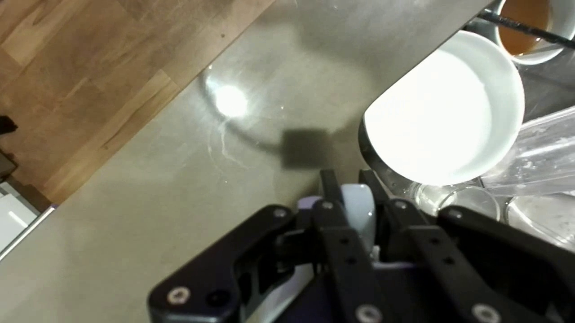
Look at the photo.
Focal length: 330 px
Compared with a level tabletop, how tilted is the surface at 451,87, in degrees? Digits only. 5
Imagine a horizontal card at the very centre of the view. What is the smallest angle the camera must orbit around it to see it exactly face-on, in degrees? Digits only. 16
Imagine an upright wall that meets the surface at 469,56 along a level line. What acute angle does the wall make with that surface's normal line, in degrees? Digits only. 27
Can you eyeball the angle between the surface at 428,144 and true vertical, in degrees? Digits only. 64
